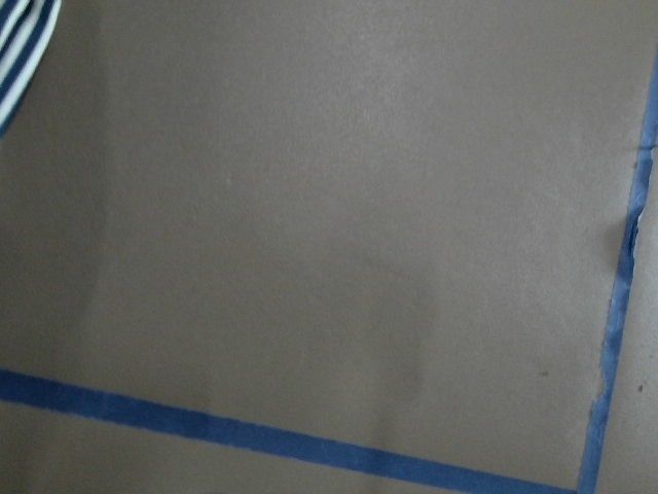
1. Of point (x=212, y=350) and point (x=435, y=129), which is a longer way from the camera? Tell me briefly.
Between point (x=212, y=350) and point (x=435, y=129), the one lying at greater depth is point (x=435, y=129).
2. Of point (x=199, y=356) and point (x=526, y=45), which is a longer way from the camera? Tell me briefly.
Between point (x=199, y=356) and point (x=526, y=45), the one lying at greater depth is point (x=526, y=45).
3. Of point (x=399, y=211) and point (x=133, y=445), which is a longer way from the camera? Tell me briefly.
Between point (x=399, y=211) and point (x=133, y=445), the one lying at greater depth is point (x=399, y=211).
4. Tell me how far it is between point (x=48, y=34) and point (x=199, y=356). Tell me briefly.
distance from point (x=48, y=34) to point (x=199, y=356) is roughly 0.128 m
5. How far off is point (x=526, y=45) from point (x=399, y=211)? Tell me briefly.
Taking depth into account, point (x=399, y=211) and point (x=526, y=45) are 0.109 m apart.
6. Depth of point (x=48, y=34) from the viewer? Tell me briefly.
Measured from the camera, point (x=48, y=34) is 0.169 m away.
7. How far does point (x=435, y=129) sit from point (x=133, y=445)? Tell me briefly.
The segment joining point (x=133, y=445) and point (x=435, y=129) has a length of 0.177 m.
